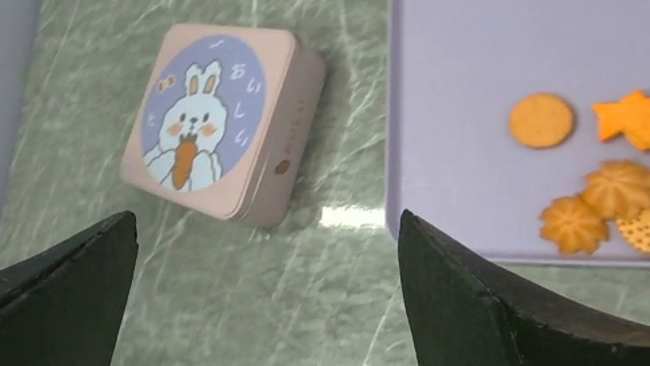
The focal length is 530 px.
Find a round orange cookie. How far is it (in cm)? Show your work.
Pixel: (541, 118)
Edges: (541, 94), (541, 147)
Size in the image = 147 - 94 = 53 px
Physical size ≈ 4.0 cm
Depth = focal length × physical size / size in the image = 530 × 4.0 / 53 = 40.0 cm
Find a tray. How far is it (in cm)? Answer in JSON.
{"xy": [590, 26], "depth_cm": 38.7}
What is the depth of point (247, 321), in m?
0.510
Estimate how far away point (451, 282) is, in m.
0.101
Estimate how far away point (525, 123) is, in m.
0.389
